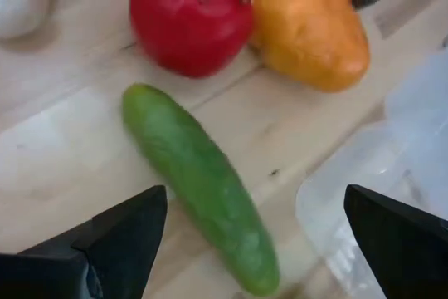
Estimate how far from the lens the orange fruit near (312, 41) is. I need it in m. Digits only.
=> 0.167
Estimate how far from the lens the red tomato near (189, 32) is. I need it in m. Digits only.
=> 0.132
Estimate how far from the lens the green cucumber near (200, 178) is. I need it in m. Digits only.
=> 0.154
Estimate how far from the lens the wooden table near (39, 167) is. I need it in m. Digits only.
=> 0.154
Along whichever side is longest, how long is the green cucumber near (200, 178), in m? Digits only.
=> 0.159
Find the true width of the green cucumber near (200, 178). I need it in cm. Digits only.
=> 3.7
